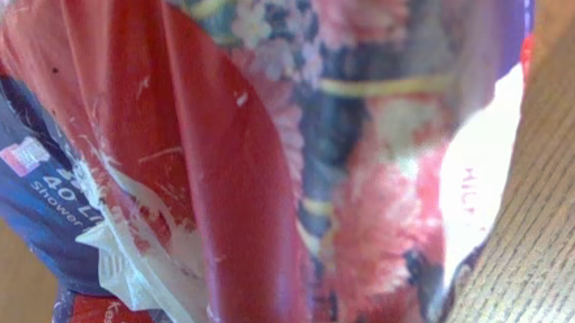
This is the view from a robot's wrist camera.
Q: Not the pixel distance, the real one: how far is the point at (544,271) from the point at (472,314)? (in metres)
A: 0.034 m
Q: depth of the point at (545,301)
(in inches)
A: 7.1 in
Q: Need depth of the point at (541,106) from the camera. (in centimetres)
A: 17.9 cm
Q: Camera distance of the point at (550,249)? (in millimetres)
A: 181 mm
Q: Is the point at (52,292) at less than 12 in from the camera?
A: yes
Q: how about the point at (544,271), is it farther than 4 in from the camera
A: yes
